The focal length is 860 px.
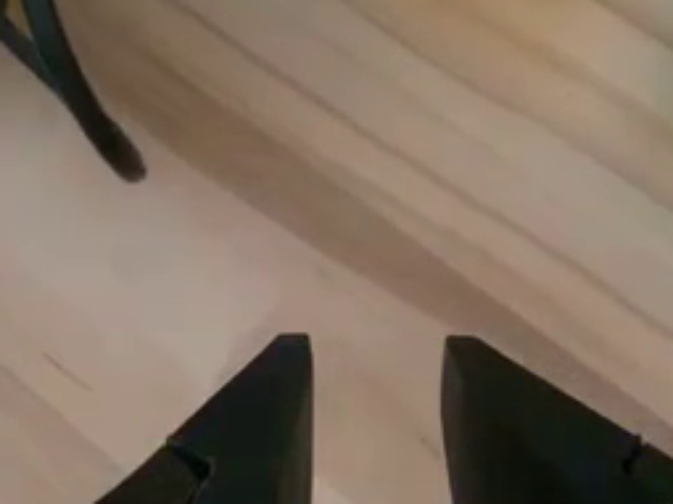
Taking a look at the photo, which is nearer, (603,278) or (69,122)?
(603,278)

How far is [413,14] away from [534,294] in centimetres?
11.9

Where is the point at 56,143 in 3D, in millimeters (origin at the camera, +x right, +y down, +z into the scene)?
(-117, -45, 351)

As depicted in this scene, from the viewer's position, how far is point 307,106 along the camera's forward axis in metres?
0.339

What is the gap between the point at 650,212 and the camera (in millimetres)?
318

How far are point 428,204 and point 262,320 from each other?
3.06 inches

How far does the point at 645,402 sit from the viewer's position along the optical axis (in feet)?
1.020

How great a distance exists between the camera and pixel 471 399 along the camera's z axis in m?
0.093

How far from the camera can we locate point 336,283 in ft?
1.083

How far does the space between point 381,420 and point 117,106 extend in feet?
0.541

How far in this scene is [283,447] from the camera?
0.245ft

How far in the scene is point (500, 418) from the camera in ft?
0.277

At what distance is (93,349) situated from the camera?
0.339 metres

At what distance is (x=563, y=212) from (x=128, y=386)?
18.0 cm

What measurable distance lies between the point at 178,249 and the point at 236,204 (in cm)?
2.9

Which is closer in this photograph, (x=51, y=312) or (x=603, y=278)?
(x=603, y=278)

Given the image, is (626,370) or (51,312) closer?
(626,370)

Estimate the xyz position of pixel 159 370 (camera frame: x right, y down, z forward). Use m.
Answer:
(-0.069, 0.046, 0.335)

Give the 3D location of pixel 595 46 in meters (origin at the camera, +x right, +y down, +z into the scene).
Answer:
(0.098, -0.079, 0.328)

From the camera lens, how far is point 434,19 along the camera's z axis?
337 mm

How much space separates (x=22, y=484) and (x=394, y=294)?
16.5cm
